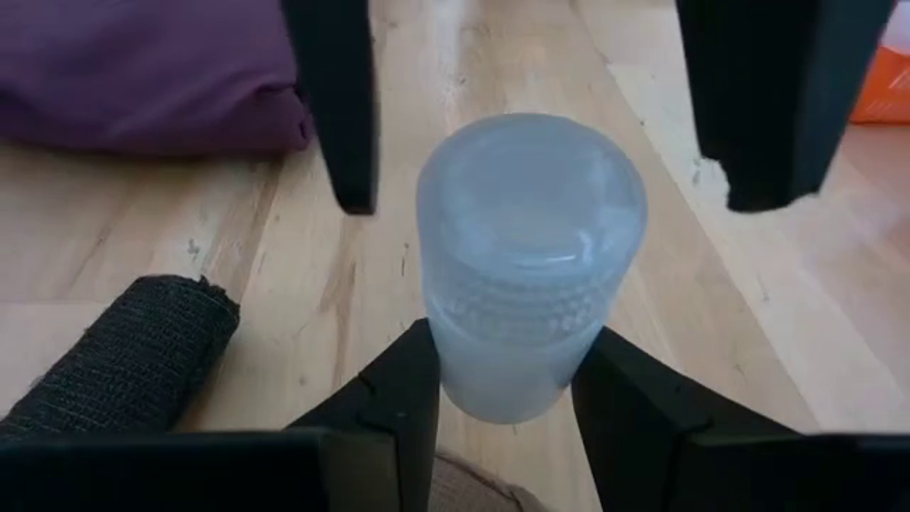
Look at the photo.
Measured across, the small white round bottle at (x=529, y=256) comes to 3.1 centimeters.
